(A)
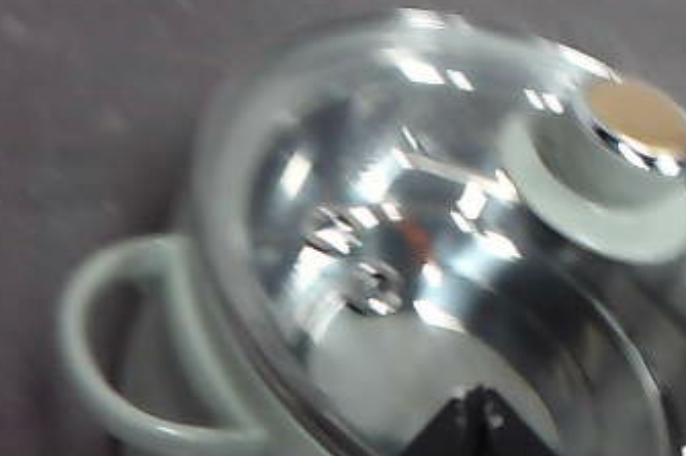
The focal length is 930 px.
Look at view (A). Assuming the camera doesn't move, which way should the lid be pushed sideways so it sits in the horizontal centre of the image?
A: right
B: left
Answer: B
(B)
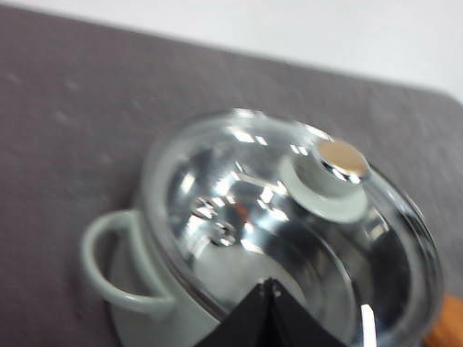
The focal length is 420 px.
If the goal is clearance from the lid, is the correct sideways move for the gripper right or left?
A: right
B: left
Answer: B
